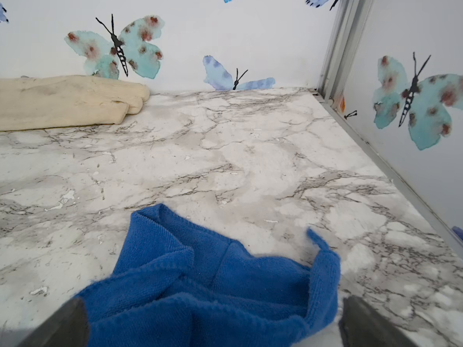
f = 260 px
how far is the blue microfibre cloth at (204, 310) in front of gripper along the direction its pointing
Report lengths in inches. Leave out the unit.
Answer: 1.0
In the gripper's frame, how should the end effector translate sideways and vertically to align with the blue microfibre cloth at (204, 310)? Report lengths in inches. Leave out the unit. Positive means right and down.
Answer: (-0.1, 1.3)
